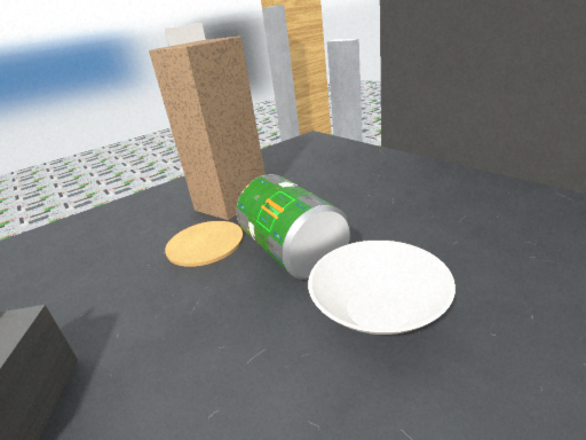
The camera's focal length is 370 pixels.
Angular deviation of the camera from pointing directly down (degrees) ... 61
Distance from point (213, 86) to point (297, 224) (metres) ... 0.21
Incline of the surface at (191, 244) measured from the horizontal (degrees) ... 0
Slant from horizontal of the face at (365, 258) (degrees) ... 48
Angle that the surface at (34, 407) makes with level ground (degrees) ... 90
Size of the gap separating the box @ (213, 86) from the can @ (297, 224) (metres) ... 0.07
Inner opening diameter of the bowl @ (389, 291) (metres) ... 0.11
